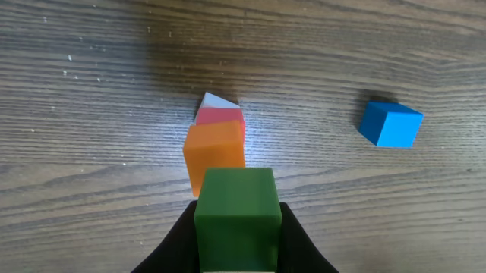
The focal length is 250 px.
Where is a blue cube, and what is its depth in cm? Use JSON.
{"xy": [391, 123], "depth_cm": 16.6}
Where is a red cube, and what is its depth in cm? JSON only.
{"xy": [222, 117], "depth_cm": 13.8}
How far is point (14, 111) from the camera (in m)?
0.169
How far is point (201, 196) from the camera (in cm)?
8.4
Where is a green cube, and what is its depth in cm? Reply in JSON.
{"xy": [235, 204], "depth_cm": 8.0}
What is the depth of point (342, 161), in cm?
20.6
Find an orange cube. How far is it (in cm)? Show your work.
Pixel: (215, 155)
Endpoints: (185, 161), (244, 155)
Size in pixels = sqrt((244 - 185)^2 + (161 - 155)^2) = 59 px
Actual size: about 2.5 cm
Depth = focal length * actual size / size in pixels = 250 * 2.5 / 59 = 10.6 cm
